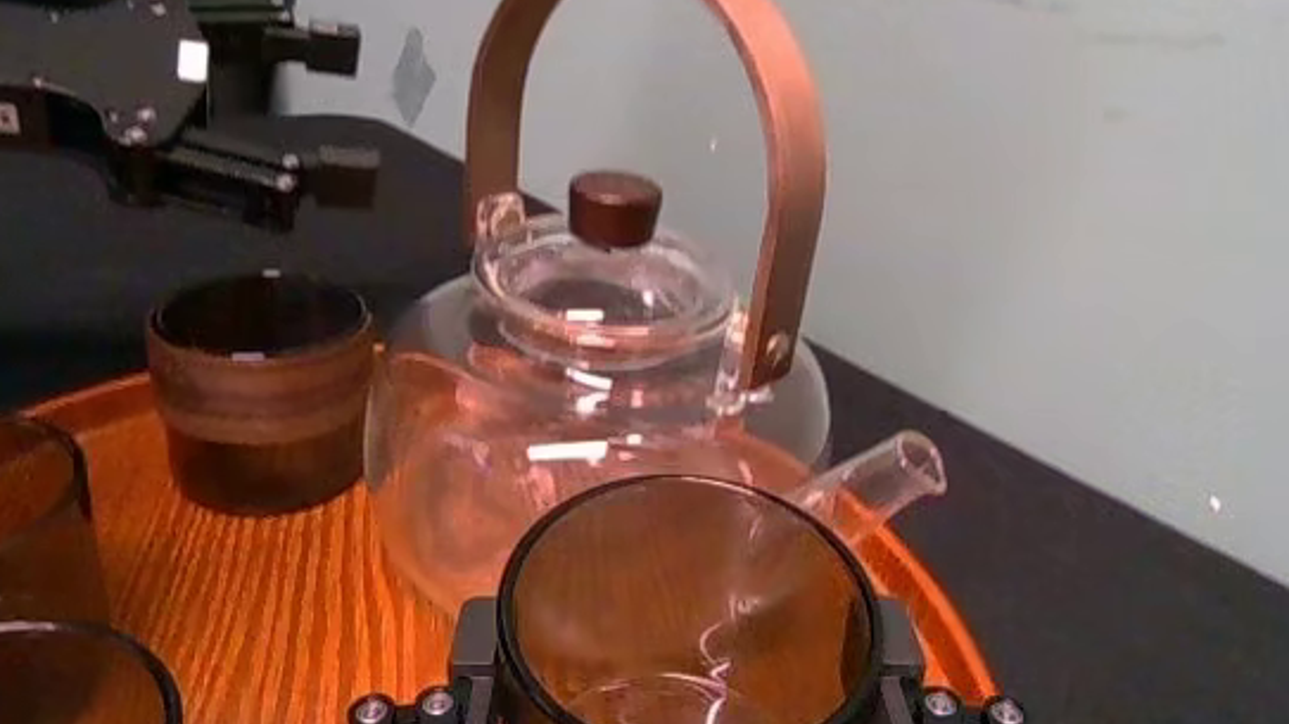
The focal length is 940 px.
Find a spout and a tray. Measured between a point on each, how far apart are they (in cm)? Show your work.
Spout: at (898, 471), depth: about 22.0 cm
Tray: at (276, 618), depth: about 26.9 cm
Gap across the image: about 17.3 cm
Depth gap = 26.9 - 22.0 = 4.9 cm
Straight-line distance = sqrt(gap across the image^2 + depth gap^2) = sqrt(17.3^2 + 4.9^2) = 18.0 cm
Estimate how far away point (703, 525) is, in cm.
19.1
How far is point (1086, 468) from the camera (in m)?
0.397
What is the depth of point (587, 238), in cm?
26.5
